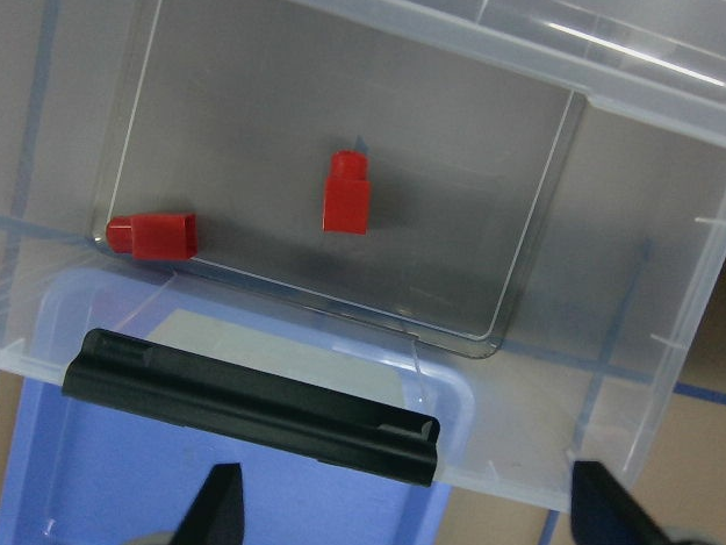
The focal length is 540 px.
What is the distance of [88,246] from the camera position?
0.41 metres

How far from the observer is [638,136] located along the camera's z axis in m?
0.41

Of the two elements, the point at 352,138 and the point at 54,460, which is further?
the point at 54,460

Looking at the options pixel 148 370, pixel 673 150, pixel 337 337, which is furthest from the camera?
pixel 673 150

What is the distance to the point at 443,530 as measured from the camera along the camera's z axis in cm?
46.4

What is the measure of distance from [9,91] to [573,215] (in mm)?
431

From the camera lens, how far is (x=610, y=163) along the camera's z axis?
41.6cm

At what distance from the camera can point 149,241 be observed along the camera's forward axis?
376 mm

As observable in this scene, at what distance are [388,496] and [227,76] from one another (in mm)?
361

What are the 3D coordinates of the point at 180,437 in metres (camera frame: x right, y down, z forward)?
(-0.149, 0.135, 0.440)

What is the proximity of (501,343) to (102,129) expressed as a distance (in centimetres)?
34.6

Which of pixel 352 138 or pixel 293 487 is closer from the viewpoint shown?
pixel 352 138

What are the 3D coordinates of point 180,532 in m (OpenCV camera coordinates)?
(-0.038, 0.054, 0.112)

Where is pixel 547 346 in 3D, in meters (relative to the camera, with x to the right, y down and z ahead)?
(0.151, 0.061, 0.438)

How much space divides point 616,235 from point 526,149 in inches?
3.97

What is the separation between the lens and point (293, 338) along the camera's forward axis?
0.35 meters

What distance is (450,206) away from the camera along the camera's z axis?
0.42 meters

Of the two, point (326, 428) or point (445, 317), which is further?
point (445, 317)

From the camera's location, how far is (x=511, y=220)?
42.0cm

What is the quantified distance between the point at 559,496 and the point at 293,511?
0.840 feet

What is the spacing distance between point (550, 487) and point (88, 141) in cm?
38.2

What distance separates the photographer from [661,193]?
0.42m

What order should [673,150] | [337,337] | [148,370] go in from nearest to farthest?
[148,370], [337,337], [673,150]
